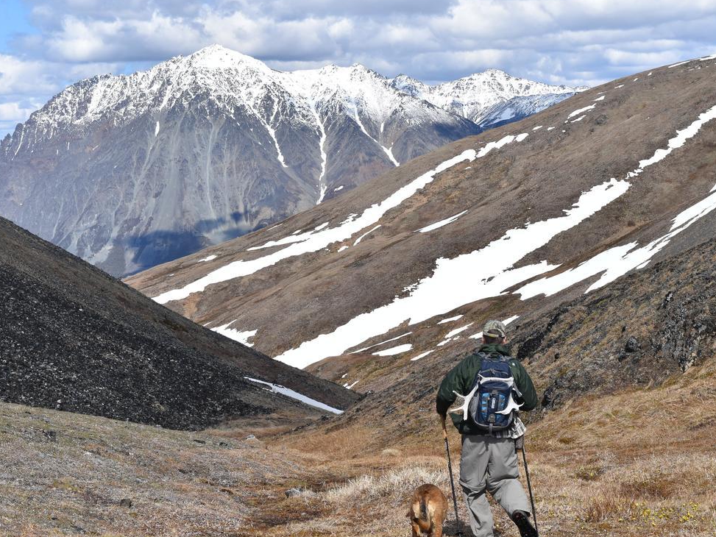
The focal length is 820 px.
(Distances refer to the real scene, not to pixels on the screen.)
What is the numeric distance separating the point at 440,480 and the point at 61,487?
31.7 ft

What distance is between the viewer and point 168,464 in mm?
27458

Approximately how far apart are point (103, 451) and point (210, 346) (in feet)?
163

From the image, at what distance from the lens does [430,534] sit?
13179mm

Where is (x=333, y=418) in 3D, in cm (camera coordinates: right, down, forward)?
(-151, 943, 5152)

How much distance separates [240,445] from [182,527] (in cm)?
1844

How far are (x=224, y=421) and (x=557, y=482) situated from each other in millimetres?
38399

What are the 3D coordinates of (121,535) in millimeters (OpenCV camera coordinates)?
(-5008, 5662, 17620)

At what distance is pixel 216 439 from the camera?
3802cm

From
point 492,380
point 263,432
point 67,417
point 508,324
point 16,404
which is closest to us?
point 492,380

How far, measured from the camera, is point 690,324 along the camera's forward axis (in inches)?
1355

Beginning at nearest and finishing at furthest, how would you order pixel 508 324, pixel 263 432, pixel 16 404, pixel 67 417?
pixel 67 417 < pixel 16 404 < pixel 263 432 < pixel 508 324

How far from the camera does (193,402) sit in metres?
56.5

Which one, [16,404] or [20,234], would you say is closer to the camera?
[16,404]

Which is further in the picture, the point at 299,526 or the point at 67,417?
the point at 67,417

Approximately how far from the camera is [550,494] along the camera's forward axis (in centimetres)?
1851

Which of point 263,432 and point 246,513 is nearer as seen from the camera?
point 246,513

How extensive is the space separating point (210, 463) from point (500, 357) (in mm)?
17276

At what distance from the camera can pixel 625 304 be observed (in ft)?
138

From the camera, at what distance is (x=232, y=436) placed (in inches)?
2028

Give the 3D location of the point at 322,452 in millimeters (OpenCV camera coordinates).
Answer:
(-1798, 9437, 42118)

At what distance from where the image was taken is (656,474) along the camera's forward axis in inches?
736

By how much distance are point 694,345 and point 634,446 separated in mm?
7973
